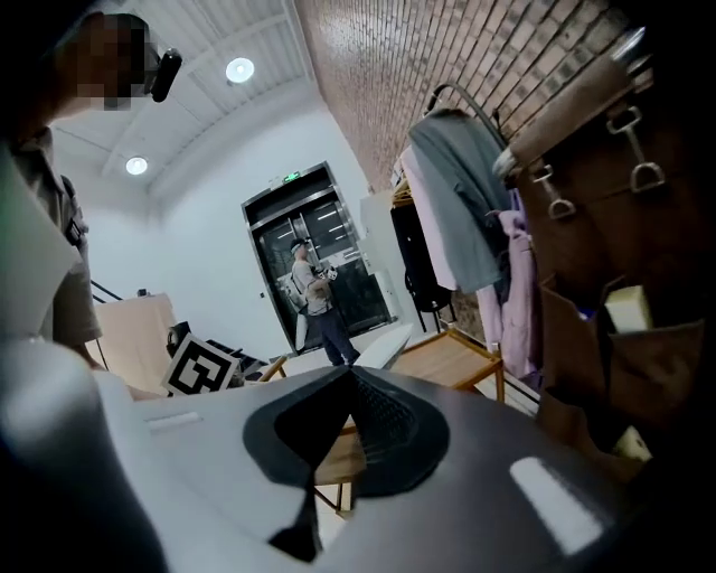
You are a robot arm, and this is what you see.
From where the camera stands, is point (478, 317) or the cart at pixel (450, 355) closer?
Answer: The cart at pixel (450, 355).
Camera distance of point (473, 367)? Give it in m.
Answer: 0.352 metres.
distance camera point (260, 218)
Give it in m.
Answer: 2.973 metres.
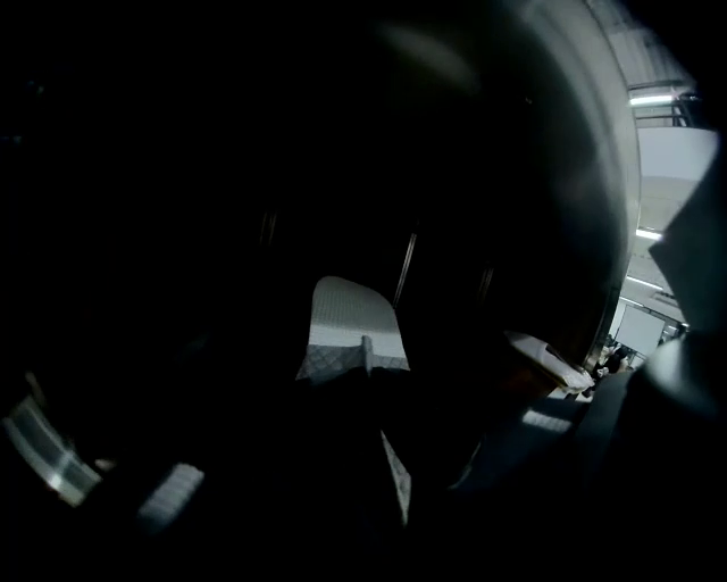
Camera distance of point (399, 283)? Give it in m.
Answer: 0.475 metres.
